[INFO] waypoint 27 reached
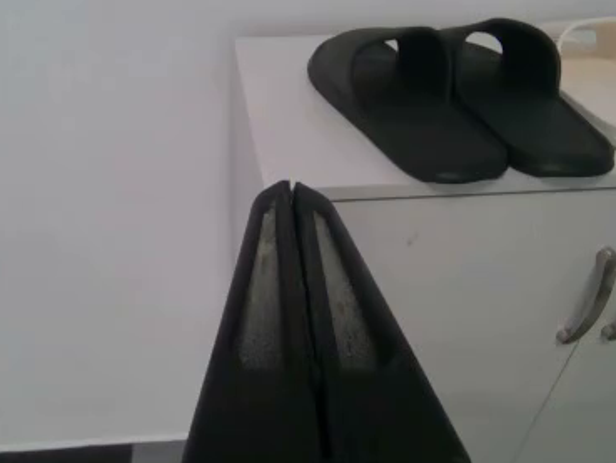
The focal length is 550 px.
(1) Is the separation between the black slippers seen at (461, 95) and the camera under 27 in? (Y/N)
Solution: Y
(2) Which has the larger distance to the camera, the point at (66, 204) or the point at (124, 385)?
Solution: the point at (124, 385)
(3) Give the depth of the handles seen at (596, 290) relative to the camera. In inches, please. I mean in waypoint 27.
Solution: 17.1 in
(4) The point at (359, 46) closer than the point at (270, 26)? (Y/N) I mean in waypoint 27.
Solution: Y
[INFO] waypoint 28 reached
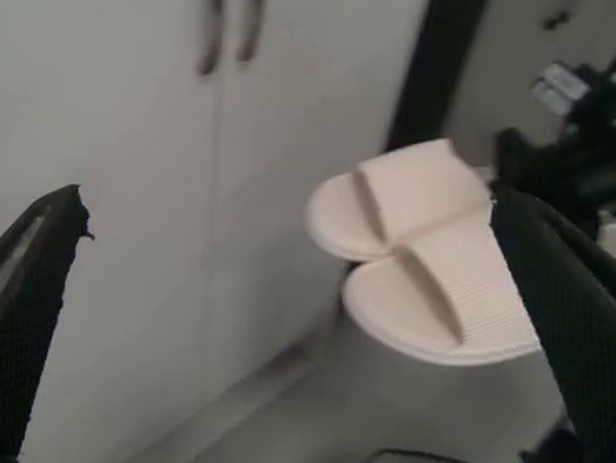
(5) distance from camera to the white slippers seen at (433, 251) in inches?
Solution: 13.1 in
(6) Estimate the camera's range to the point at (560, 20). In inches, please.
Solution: 44.7 in
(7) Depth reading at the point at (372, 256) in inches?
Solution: 14.0 in
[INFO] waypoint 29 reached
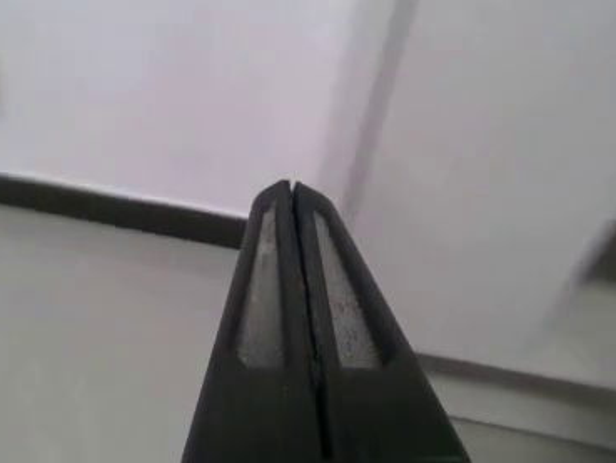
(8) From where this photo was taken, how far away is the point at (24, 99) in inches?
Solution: 32.0 in
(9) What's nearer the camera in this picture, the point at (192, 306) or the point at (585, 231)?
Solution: the point at (585, 231)
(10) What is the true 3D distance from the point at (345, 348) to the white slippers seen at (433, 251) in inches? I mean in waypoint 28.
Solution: 30.6 in
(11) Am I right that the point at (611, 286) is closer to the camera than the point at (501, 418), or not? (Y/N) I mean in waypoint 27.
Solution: Y
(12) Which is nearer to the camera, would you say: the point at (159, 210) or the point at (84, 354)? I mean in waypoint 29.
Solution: the point at (84, 354)
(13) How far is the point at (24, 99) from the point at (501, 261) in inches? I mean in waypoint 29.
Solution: 28.9 in
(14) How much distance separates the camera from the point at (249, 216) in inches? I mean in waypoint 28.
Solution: 22.0 in
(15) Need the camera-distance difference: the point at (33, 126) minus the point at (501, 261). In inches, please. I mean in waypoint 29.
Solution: 8.0 in
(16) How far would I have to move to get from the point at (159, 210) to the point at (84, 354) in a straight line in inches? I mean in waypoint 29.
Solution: 10.7 in
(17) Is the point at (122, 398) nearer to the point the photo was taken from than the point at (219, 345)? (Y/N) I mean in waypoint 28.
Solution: Y
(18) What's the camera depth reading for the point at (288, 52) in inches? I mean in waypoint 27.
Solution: 20.5 in
